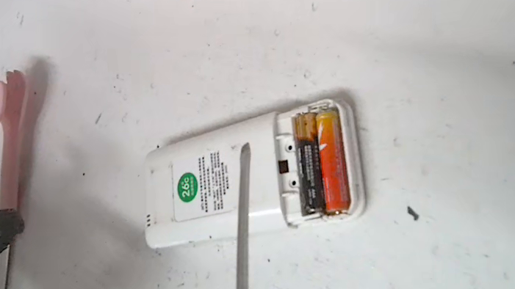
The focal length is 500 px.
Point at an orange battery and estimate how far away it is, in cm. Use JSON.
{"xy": [329, 119], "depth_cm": 22.6}
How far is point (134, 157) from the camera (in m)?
0.321
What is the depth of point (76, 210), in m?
0.349
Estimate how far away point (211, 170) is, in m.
0.255
